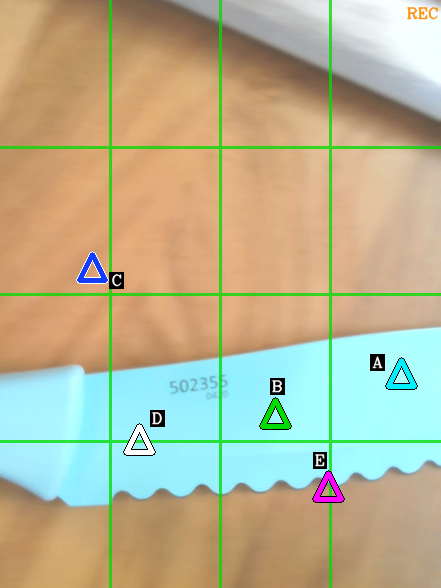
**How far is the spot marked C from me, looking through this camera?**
~5.7 in.

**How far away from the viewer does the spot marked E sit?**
~5.8 in.

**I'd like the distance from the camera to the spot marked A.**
~5.7 in.

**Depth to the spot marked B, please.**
~5.7 in.

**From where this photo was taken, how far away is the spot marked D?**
~5.5 in.

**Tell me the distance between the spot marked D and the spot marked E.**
~2.0 in.

